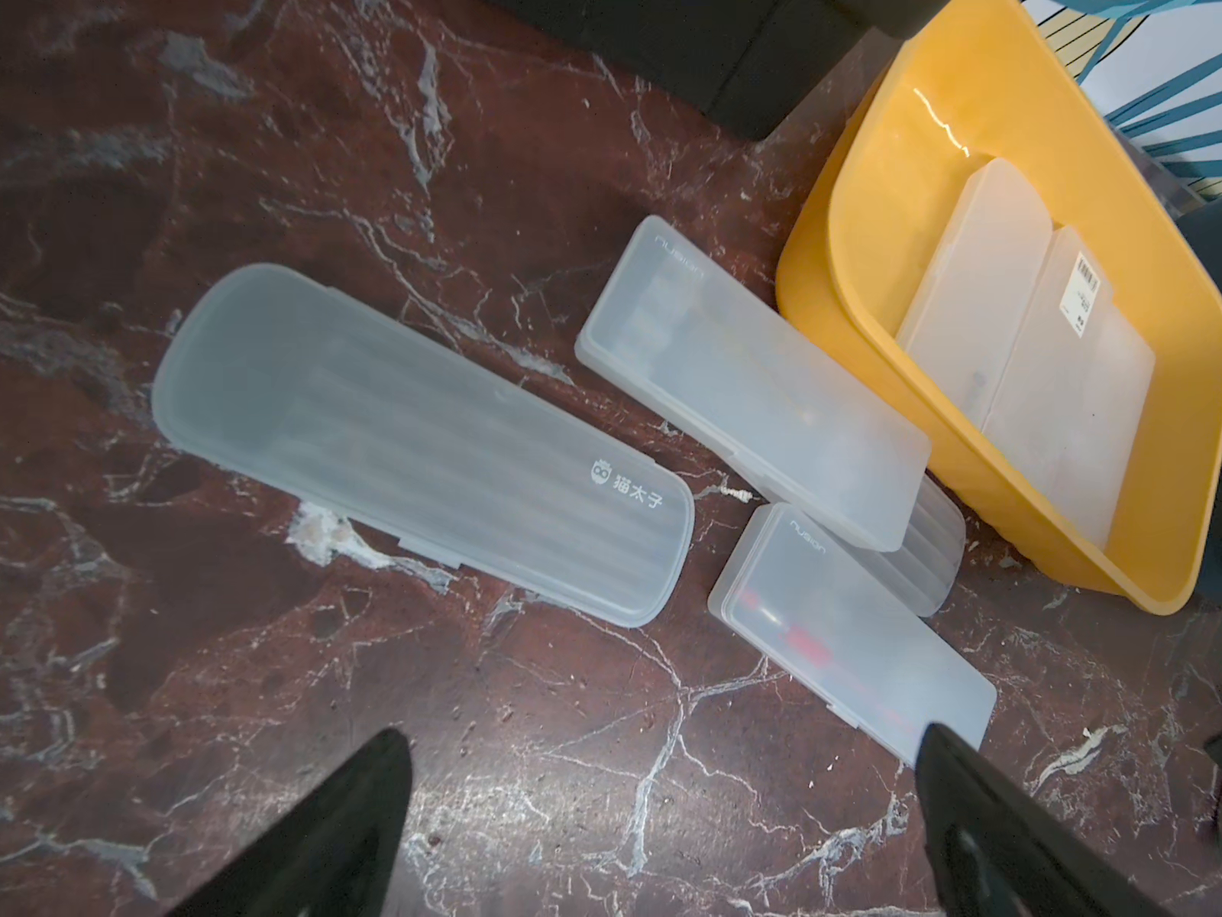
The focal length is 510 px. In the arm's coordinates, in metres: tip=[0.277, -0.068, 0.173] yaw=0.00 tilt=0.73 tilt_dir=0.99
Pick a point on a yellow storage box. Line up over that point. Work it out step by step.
Yellow storage box: pixel (976, 97)
Where the gripper would land: (511, 612)
Error right in the image ≈ 0.293 m
Error up in the image ≈ 0.312 m
Image right, in the arm's axes = (cos(yaw), sin(yaw)) = (cos(0.00), sin(0.00)) = (1.000, 0.000)
Image up, in the arm's axes = (-sin(yaw), cos(yaw)) = (0.000, 1.000)
Move = error right * image right + error up * image up = 0.293 * (1.000, 0.000) + 0.312 * (0.000, 1.000) = (0.293, 0.312) m
Goal = tip + move = (0.277, -0.068) + (0.293, 0.312) = (0.570, 0.244) m
Length of the move = sqrt(0.293^2 + 0.312^2) = 0.428 m
Lined up before the move (within 0.02 m)? 0.428 >= 0.02, so no
